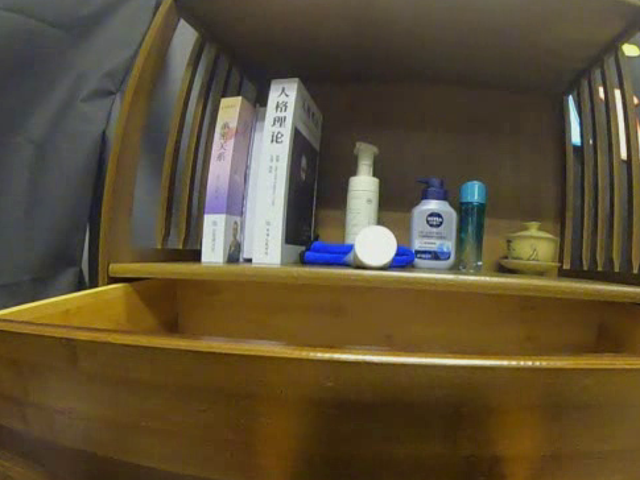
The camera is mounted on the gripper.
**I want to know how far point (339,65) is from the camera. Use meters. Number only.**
0.663

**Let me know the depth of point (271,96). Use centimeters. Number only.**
52.2

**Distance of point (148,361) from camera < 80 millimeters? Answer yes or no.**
no

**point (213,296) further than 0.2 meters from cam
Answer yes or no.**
yes

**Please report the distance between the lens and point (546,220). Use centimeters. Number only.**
64.2

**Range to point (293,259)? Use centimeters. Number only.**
55.4

